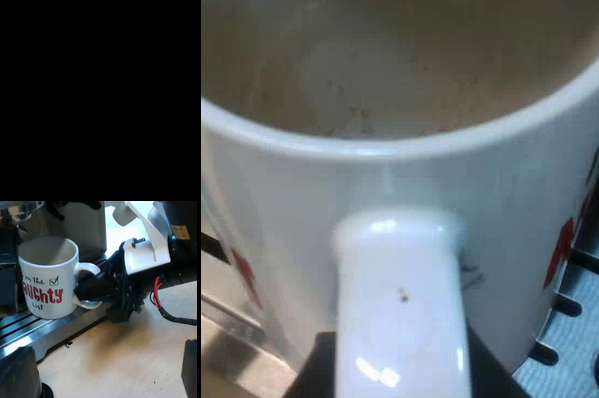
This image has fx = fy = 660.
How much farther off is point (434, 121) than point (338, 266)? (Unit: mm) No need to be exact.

76

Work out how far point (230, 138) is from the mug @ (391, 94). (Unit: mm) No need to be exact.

84

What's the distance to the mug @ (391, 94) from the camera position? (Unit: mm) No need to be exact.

169

